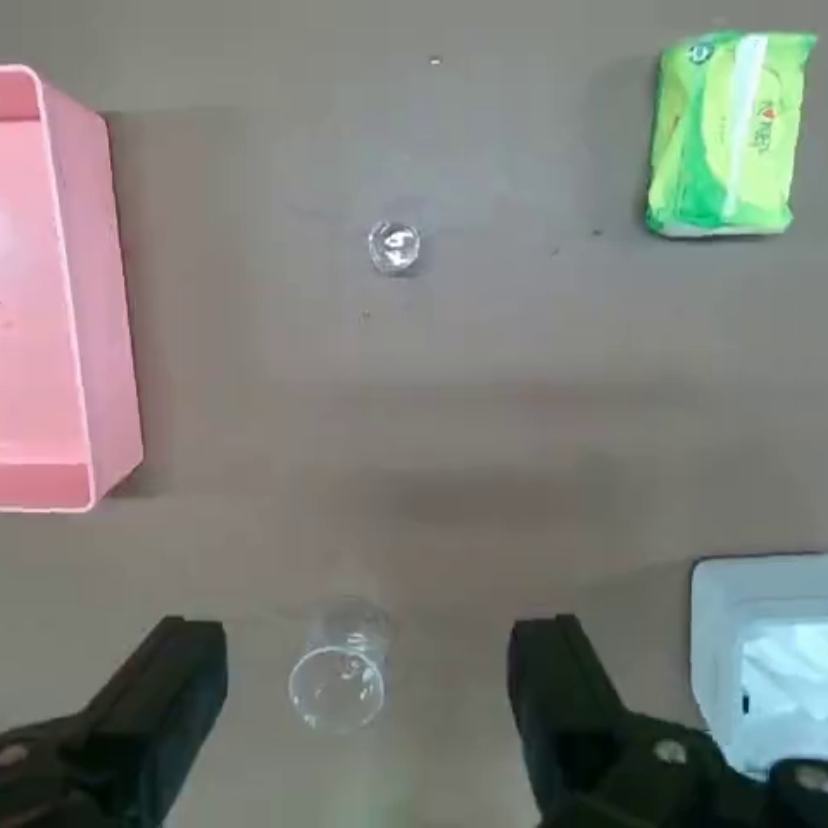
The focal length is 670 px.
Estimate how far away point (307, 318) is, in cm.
57.2
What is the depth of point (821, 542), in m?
0.579
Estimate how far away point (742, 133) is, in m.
0.453
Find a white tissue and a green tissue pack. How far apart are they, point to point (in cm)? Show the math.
White tissue: at (797, 664), depth ~ 57.4 cm
Green tissue pack: at (728, 85), depth ~ 44.8 cm
Gap across the image ~ 45.5 cm
Depth gap = 57.4 - 44.8 = 12.6 cm
Distance = sqrt(gap across the image**2 + depth gap**2) = sqrt(45.5**2 + 12.6**2) = 47.2 cm
